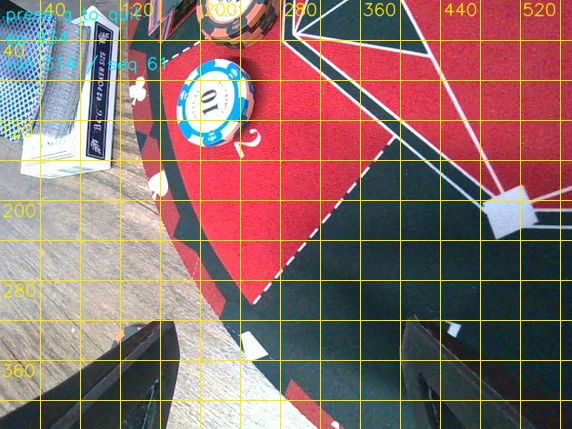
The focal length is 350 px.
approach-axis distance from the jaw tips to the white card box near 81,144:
11.7 cm
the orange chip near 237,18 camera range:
14.9 cm
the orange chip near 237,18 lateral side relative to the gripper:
left
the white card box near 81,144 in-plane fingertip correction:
left 11.5 cm, up 2.6 cm
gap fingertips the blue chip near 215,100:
10.9 cm
